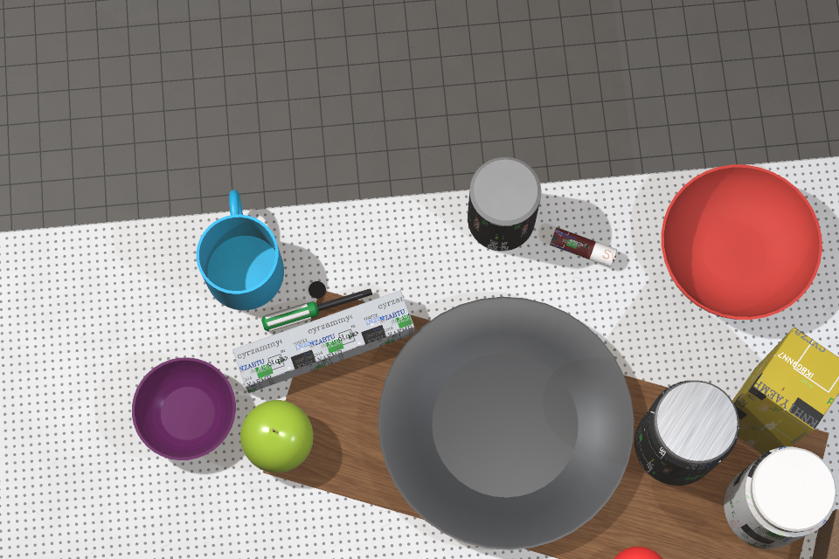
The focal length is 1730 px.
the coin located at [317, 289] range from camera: 1.87 metres
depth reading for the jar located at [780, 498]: 1.67 metres
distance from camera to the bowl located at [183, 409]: 1.84 metres
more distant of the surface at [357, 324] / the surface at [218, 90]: the surface at [218, 90]
